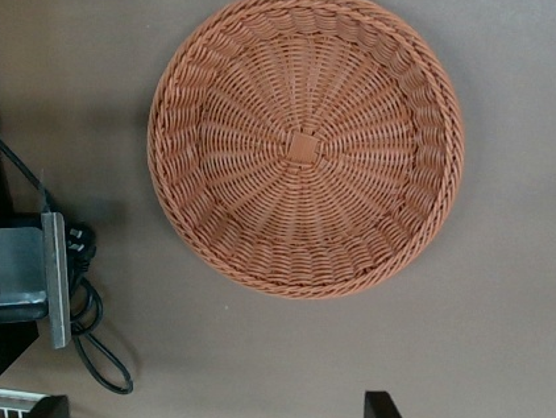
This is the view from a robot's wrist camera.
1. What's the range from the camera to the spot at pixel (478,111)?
Roughly 48.9cm.
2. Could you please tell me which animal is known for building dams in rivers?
The beaver
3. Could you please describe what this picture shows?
A round, reddish-brown wicker basket sits on a plain grey surface, with a coiled black cable and a metal fixture at the left.
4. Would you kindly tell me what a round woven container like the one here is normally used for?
It is normally used for holding or serving things such as bread or fruit.
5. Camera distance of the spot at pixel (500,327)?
Roughly 56.3cm.
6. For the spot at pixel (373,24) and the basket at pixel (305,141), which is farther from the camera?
The basket at pixel (305,141).
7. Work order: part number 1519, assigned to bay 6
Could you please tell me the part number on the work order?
Part number 1519
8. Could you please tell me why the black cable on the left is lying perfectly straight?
The black cable isn't straight; it is looped and curled.
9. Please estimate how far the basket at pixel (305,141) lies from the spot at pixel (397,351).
Roughly 27.0cm.
